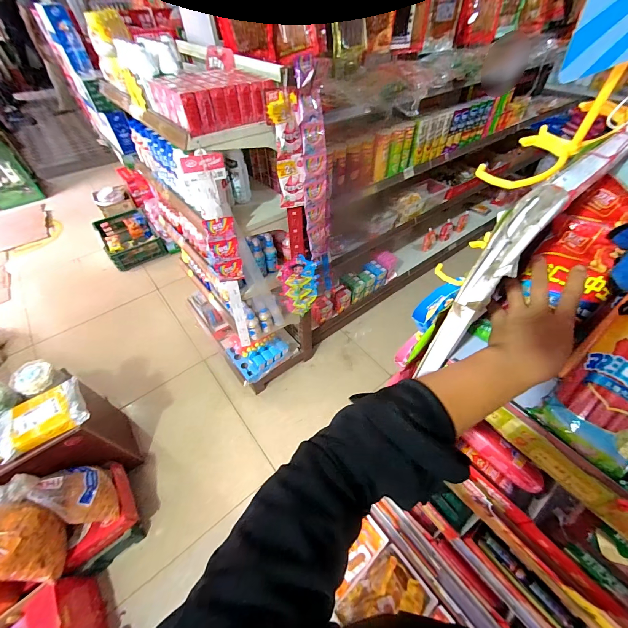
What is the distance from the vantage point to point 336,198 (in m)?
1.288

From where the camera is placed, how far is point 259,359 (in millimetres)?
1462

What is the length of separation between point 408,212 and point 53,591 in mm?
2190

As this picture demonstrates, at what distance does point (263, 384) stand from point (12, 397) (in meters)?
0.973

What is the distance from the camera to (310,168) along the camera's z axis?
0.848 meters

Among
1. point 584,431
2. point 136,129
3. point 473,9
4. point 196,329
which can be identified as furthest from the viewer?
point 196,329

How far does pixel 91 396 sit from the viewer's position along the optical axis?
1.176 meters

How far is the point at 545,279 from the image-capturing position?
346 mm

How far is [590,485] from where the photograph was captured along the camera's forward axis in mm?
276

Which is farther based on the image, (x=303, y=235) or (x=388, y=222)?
(x=388, y=222)

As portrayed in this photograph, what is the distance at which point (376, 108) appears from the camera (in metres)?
1.005

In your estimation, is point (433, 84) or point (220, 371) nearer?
point (433, 84)

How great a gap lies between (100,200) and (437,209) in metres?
2.518

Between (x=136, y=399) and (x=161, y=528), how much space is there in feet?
2.281

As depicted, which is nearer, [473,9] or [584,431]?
[584,431]

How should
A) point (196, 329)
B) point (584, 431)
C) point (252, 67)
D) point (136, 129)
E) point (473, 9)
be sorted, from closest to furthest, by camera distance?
1. point (584, 431)
2. point (252, 67)
3. point (136, 129)
4. point (473, 9)
5. point (196, 329)

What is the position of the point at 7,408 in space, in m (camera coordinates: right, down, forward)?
(-1.120, 0.347, 1.077)

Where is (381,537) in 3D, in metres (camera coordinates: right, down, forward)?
(0.242, 0.798, 1.026)

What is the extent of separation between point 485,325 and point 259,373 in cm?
122.5

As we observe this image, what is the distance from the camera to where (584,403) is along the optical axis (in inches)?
11.67

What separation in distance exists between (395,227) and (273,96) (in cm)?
114.1

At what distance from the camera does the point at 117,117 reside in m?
1.603

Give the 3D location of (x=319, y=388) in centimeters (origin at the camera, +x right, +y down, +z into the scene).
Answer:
(3.5, 41.5, 161.6)
